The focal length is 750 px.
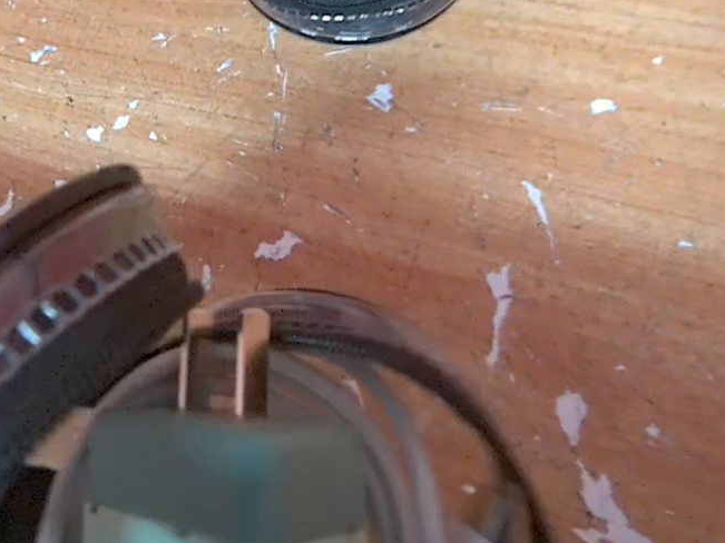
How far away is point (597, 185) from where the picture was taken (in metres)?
0.186

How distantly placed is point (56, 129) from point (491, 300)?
0.125 metres

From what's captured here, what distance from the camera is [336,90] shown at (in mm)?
197

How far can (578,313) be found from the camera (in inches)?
7.14

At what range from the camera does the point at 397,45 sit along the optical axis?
0.648ft

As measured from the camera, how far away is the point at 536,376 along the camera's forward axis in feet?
0.589

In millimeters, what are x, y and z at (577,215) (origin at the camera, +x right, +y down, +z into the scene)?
(46, -13, 185)

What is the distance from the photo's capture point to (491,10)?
0.646 feet

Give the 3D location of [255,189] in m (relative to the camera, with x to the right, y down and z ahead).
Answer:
(-0.029, -0.020, 0.193)

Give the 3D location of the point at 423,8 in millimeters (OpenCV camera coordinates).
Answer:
(14, -62, 189)

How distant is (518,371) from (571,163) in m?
0.047

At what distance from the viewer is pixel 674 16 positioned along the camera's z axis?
0.631 ft

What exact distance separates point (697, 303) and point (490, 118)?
57 mm

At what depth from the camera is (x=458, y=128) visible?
19.2 centimetres

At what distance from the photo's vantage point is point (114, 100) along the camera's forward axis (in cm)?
20.2

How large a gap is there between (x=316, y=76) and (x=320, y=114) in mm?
10
